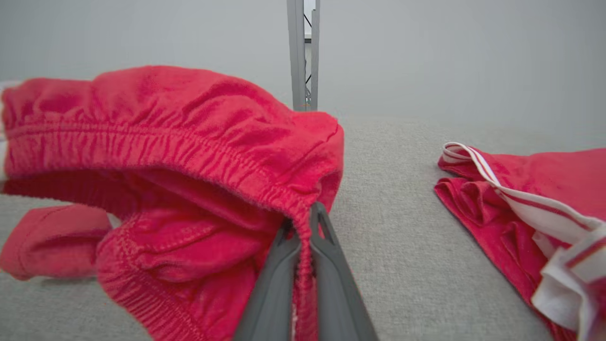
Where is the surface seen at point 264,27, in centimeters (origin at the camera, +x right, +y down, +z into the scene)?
(-8.4, -33.2, 54.2)

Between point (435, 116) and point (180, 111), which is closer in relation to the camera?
point (180, 111)

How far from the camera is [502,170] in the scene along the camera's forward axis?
0.194m

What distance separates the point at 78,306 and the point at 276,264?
153 millimetres

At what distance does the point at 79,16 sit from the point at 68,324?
764 millimetres

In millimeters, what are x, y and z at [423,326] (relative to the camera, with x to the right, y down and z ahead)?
(68, 86, 127)

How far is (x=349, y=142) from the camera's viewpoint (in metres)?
0.279

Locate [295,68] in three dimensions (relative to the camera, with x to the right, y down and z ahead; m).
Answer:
(-0.015, -0.258, 0.597)

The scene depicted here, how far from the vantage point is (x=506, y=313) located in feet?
0.430

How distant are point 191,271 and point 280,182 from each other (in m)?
0.052

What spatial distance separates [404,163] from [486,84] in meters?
0.514

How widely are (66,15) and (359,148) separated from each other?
804mm

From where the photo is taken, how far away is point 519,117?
0.599m

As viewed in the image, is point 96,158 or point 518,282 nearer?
point 96,158

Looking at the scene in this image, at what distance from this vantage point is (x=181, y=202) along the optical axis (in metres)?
0.098

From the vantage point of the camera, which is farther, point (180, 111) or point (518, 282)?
point (518, 282)

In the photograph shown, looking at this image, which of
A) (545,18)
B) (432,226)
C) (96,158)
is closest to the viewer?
(96,158)

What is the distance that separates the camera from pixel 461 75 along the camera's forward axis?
0.557 metres

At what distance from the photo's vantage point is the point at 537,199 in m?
0.139

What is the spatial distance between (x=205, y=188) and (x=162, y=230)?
2.6 cm

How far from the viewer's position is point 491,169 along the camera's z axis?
0.181m

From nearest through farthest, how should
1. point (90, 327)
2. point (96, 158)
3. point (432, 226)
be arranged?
point (96, 158), point (90, 327), point (432, 226)

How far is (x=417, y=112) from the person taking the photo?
0.630 m
